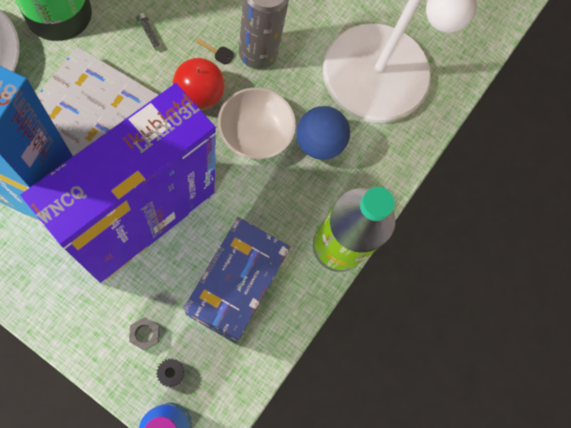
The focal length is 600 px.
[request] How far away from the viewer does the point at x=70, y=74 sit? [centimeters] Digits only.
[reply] 72.2
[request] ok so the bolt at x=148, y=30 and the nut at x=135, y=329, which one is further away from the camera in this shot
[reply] bolt
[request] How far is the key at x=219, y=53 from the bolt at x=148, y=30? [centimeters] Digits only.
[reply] 9.8
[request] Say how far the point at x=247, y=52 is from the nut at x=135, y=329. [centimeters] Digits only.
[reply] 37.1
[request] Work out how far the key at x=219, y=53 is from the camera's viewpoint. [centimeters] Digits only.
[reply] 79.5
